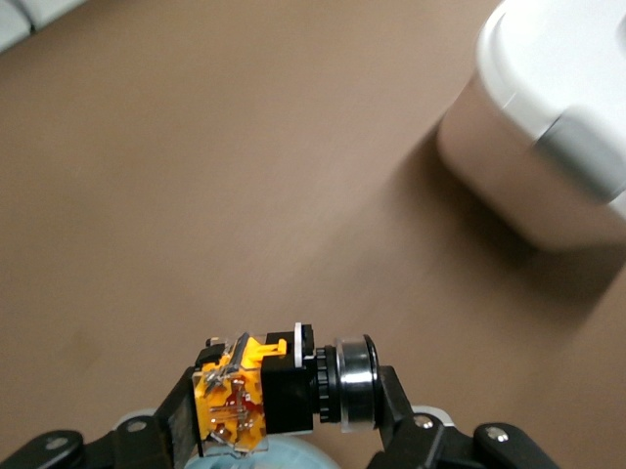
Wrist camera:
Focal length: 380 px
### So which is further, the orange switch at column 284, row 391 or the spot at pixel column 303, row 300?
The spot at pixel column 303, row 300

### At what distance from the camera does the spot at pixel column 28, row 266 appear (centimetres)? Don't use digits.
Thirty-four centimetres

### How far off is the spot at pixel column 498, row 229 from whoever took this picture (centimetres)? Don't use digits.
Forty-one centimetres

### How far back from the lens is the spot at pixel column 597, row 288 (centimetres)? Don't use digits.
Forty centimetres

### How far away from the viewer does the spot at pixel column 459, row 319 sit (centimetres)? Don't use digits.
Thirty-eight centimetres

